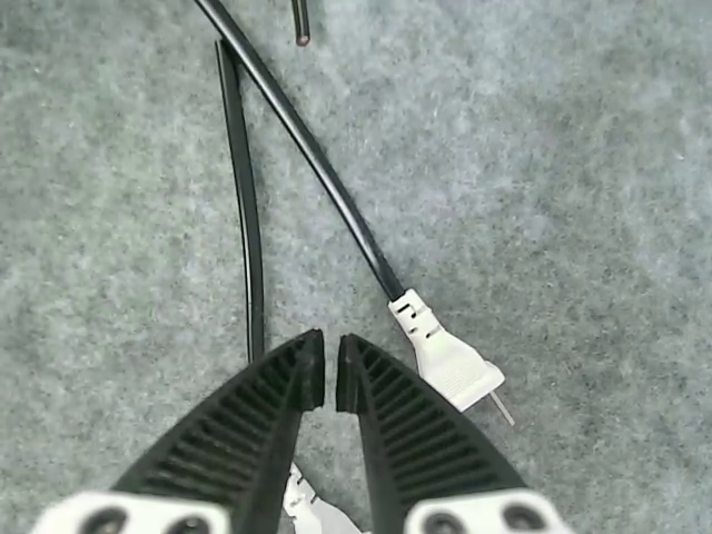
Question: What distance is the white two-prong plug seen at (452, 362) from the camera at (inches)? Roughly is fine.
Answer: 6 in or so.

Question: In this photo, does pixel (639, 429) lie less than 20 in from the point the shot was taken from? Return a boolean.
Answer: True

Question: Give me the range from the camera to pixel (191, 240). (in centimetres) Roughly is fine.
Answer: The depth is 15 cm.

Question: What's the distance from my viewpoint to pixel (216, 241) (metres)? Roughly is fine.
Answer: Looks like 0.15 m.

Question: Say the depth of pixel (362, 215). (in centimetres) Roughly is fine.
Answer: Estimated at 16 cm.

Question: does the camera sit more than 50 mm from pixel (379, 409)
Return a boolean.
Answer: True

